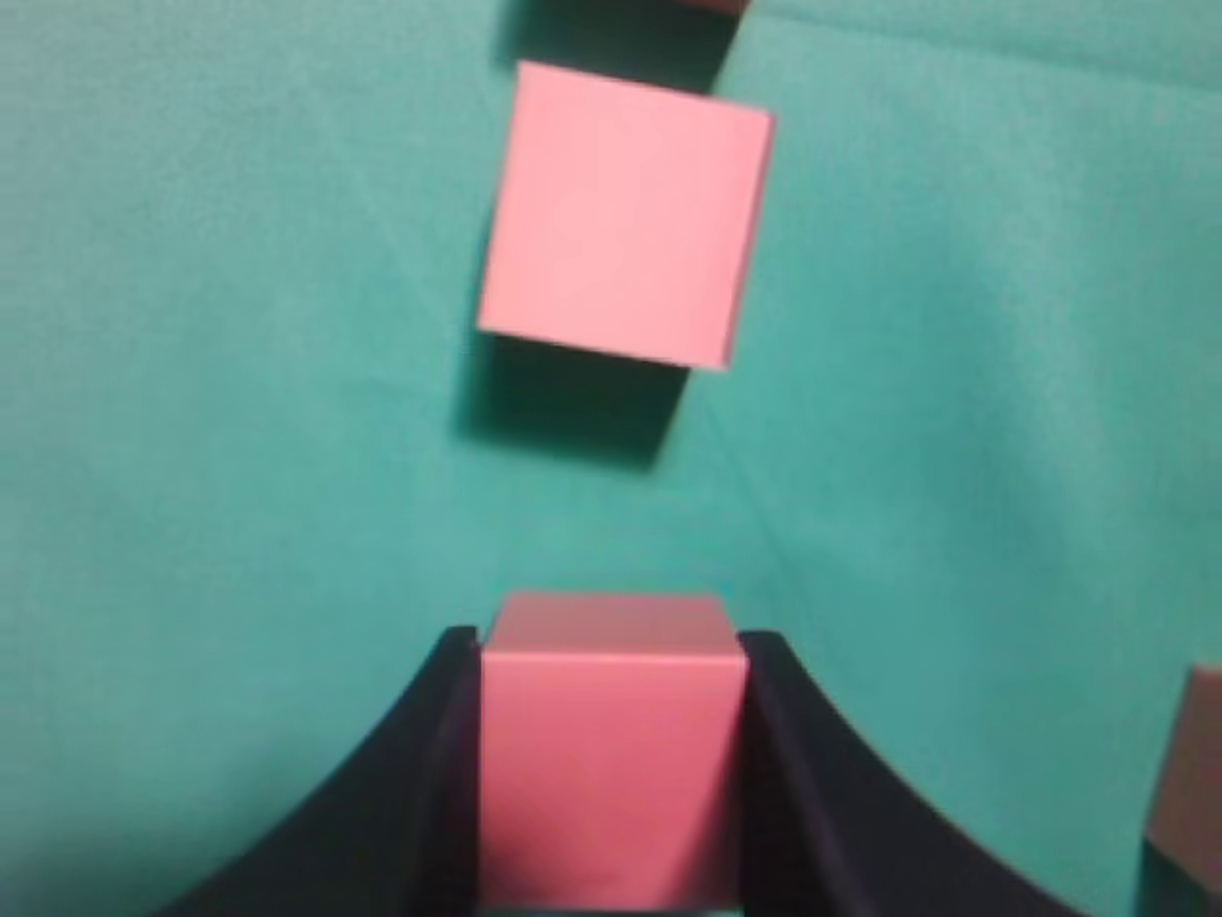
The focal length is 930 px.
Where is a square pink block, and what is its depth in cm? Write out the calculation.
Location: (631, 182)
Edge pixels: (600, 350), (648, 87)
Apparent span = √((648 − 600)² + (350 − 87)²) = 267 px
Actual span ≈ 3.0 cm
Distance from the camera = focal length × actual span ÷ apparent span = 930 × 3.0 ÷ 267 = 10.4 cm
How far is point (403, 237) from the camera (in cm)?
13.6
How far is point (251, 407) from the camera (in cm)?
13.8
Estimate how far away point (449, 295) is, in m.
0.14
